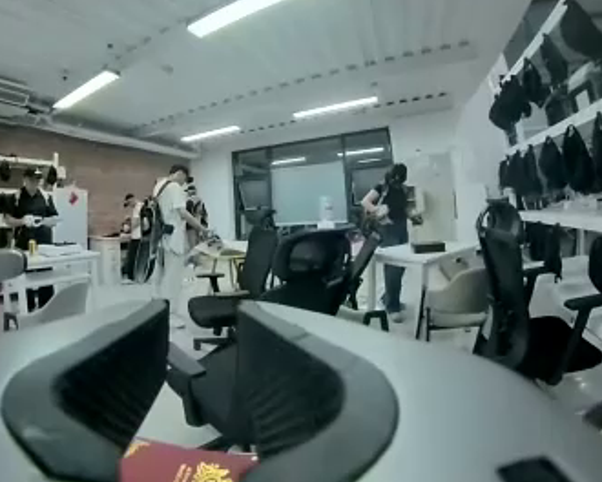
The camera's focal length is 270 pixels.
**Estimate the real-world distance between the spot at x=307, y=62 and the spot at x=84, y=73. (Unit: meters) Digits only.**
2.75

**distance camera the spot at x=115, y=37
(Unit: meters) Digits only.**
1.67

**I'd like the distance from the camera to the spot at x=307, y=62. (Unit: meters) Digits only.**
2.91

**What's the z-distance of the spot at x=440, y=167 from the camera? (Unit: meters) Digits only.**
4.39

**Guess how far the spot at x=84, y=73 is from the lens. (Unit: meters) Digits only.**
2.10

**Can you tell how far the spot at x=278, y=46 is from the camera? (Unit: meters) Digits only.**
2.46

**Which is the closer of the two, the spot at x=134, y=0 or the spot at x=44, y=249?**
spot at x=134, y=0

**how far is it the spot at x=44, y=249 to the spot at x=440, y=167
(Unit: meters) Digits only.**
5.32

